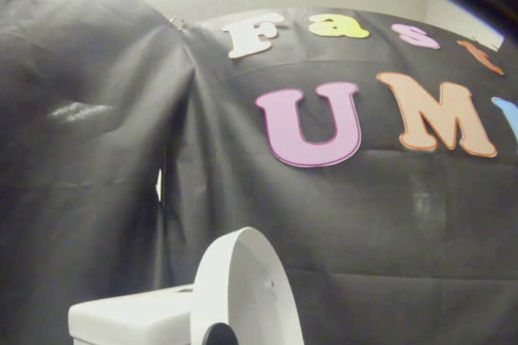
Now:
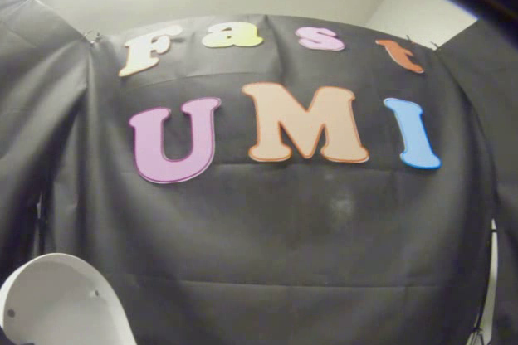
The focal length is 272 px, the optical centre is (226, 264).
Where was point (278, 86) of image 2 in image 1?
[408, 77]
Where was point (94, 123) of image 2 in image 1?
[209, 104]
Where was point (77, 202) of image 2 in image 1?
[206, 184]
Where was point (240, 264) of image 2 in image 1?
[396, 256]
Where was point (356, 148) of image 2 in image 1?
[486, 143]
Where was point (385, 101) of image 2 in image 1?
[493, 100]
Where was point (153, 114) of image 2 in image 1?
[284, 95]
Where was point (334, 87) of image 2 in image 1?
[453, 83]
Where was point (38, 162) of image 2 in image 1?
[158, 138]
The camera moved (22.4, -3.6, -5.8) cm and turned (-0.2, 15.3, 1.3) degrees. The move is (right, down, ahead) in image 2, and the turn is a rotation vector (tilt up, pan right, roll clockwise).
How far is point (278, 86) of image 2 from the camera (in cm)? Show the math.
Match in image 1: (408, 77)
Lens distortion: too large to triangulate
Depth ≈ 68.4 cm
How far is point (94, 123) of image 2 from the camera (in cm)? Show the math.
Match in image 1: (209, 104)
Lens distortion: too large to triangulate
Depth ≈ 81.3 cm
